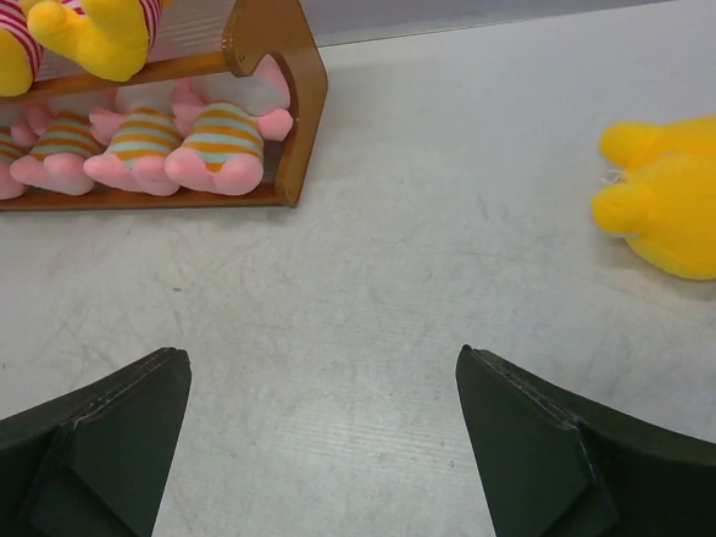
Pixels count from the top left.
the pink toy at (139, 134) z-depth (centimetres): 51
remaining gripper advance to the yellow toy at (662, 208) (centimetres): 17
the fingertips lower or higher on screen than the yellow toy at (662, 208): lower
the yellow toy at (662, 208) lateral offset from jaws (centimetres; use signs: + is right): 23
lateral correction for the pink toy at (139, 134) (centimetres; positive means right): -19
